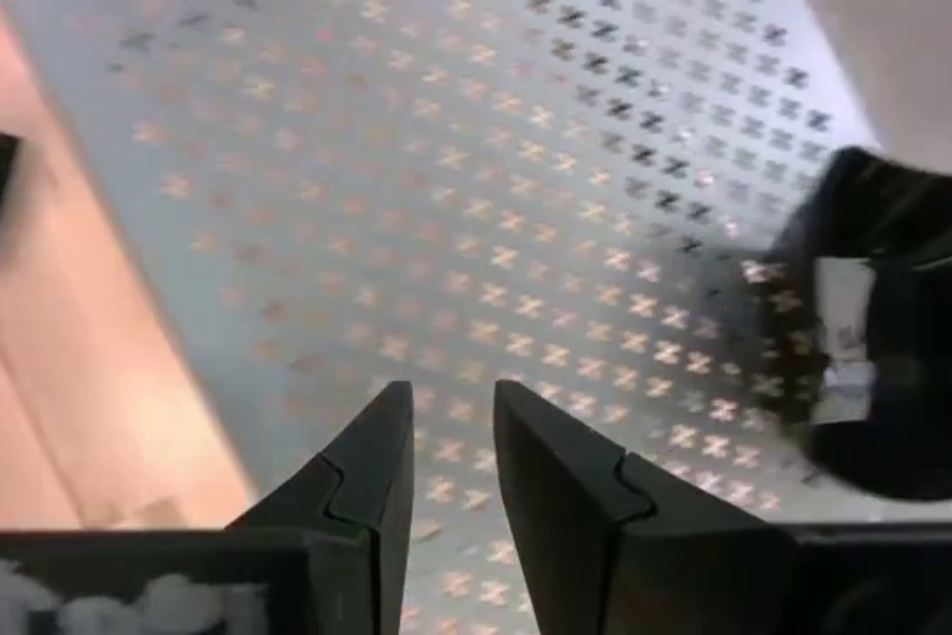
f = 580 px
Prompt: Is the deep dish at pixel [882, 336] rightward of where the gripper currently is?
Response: Yes.

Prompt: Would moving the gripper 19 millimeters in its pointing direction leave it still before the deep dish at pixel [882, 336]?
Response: Yes.

